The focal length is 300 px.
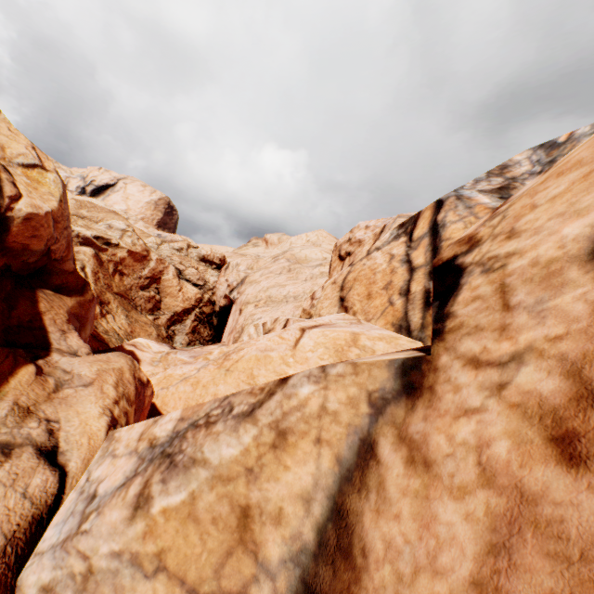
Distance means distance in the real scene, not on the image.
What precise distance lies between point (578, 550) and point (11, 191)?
11696mm

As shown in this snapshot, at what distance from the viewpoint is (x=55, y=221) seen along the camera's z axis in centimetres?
921

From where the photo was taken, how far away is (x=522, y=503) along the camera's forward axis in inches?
78.9

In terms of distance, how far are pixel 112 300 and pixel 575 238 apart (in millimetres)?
24380

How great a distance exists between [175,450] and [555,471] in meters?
4.80

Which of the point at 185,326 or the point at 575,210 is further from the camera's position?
the point at 185,326

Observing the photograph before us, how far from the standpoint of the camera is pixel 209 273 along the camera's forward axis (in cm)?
3161

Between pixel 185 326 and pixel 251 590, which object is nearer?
pixel 251 590

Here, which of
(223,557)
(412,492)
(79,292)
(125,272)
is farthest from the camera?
(125,272)

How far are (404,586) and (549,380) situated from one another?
2.00 m

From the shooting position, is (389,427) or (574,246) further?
(389,427)

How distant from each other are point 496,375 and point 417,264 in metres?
9.71

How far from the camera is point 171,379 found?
40.2 feet

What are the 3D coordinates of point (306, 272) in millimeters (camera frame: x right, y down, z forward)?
(762, -1924, 23234)

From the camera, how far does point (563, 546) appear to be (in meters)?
1.71

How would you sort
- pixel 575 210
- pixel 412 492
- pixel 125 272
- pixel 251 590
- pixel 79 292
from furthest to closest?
1. pixel 125 272
2. pixel 79 292
3. pixel 251 590
4. pixel 575 210
5. pixel 412 492

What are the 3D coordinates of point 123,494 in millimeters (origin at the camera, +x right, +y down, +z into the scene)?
(-2648, 3017, 4543)

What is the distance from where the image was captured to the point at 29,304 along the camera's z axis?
7.96m

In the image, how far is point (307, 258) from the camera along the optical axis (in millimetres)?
25172

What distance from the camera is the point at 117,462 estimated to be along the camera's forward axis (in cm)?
539

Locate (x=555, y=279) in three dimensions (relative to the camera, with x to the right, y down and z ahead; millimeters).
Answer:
(2495, -166, 2867)

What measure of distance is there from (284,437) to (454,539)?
2449mm

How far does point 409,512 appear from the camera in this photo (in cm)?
273
